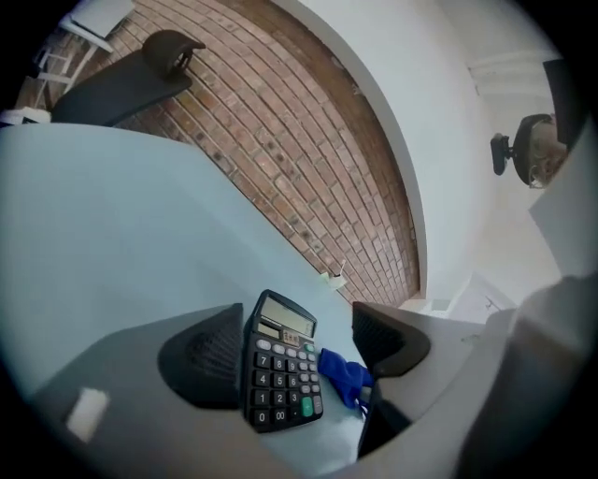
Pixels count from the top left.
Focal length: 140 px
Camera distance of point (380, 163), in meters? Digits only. 0.600
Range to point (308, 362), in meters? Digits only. 0.146
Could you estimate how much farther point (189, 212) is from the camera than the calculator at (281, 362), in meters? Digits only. 0.078
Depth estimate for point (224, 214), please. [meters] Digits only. 0.308
